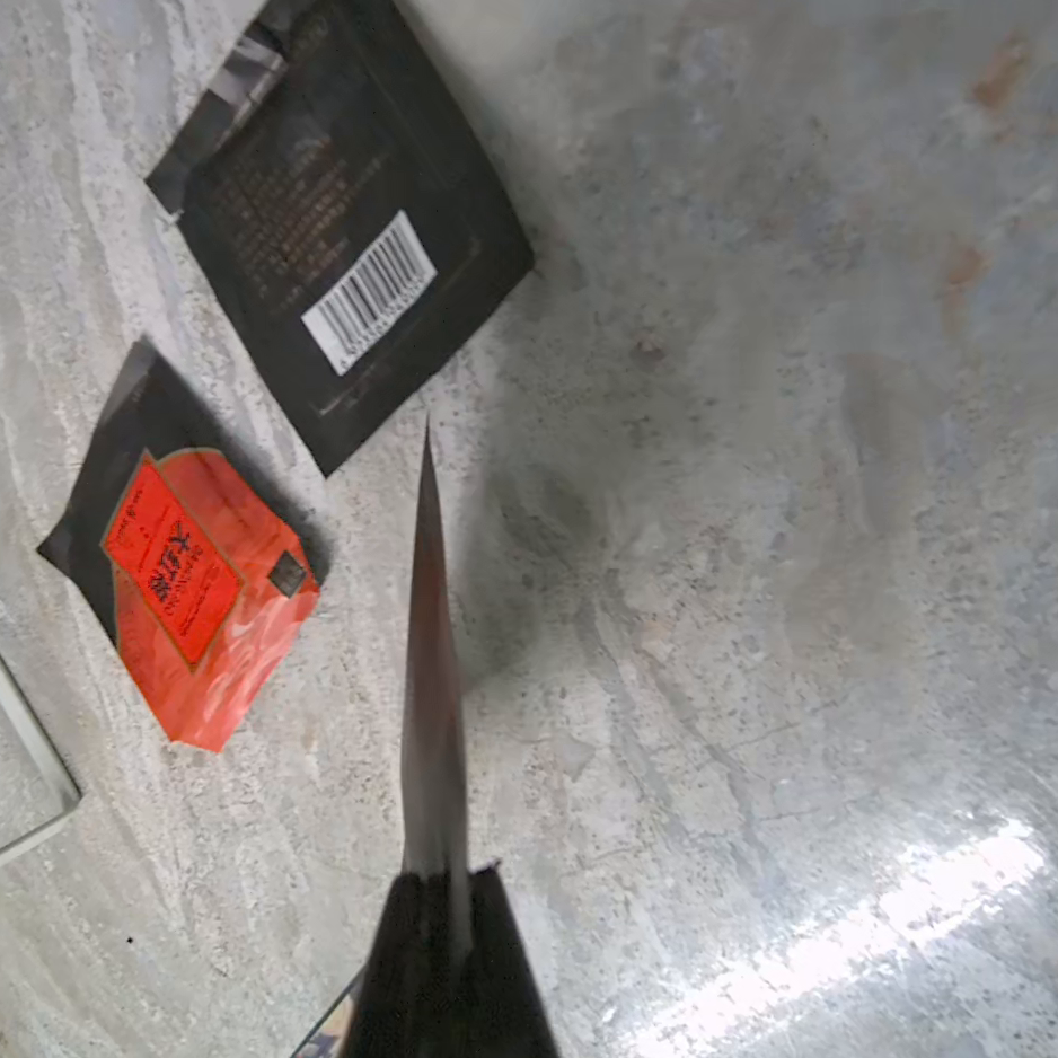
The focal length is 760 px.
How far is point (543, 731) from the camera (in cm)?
16.9
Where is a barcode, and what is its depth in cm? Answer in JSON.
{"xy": [370, 294], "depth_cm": 17.0}
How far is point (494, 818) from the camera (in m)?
0.179
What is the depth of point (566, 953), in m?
0.174
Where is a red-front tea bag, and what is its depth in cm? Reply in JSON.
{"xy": [192, 606], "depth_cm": 21.0}
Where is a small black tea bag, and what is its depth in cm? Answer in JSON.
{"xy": [347, 206], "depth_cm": 16.9}
